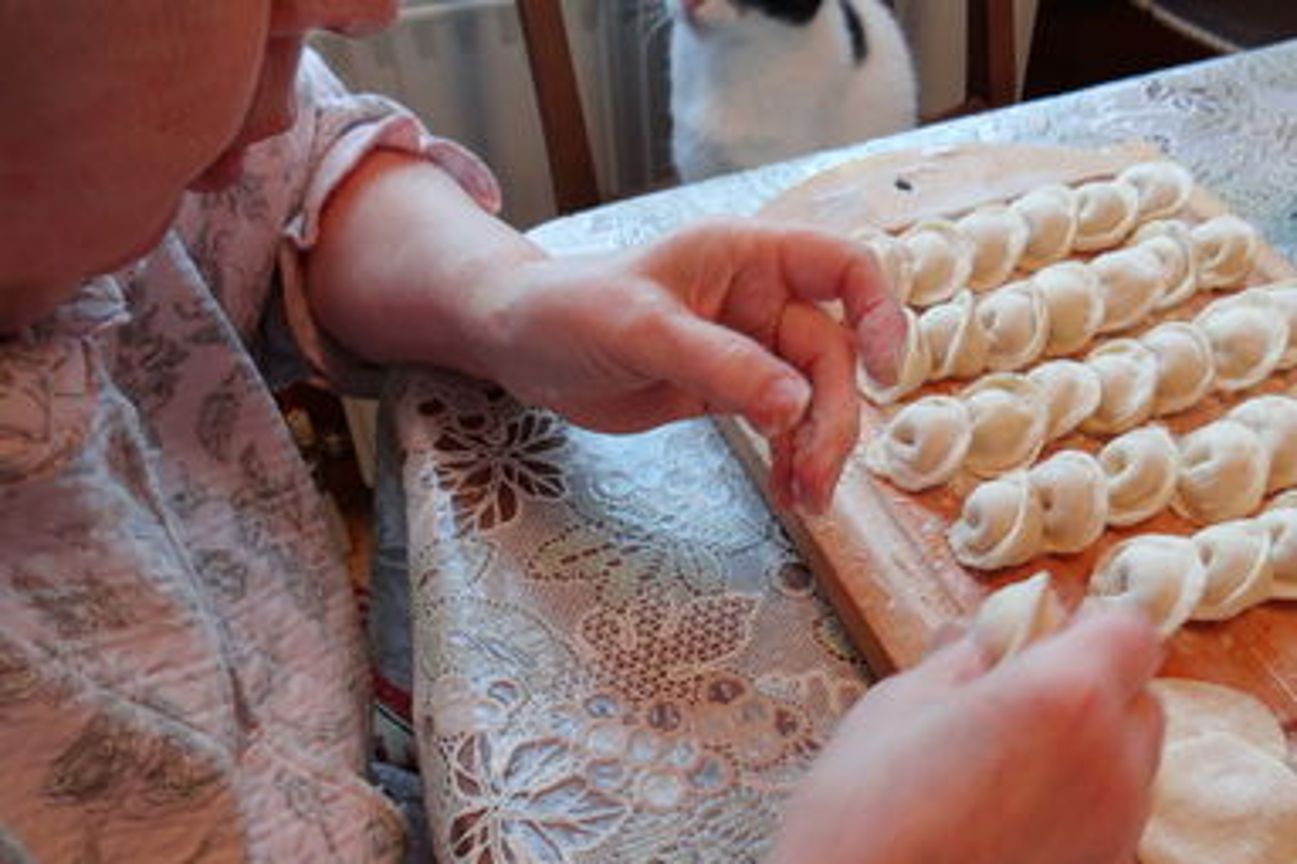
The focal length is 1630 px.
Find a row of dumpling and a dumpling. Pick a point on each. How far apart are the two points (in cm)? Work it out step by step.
Row of dumpling: pixel (1190, 465), depth ≈ 64.6 cm
Dumpling: pixel (1153, 581), depth ≈ 58.6 cm
Offset across the image ≈ 4.9 cm
Depth offset = 64.6 - 58.6 = 6.0 cm
Straight-line distance = sqrt(offset across the image^2 + depth offset^2) = sqrt(4.9^2 + 6.0^2) = 7.7 cm
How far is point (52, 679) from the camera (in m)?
0.499
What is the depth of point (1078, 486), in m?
0.615
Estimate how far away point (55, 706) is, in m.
0.499
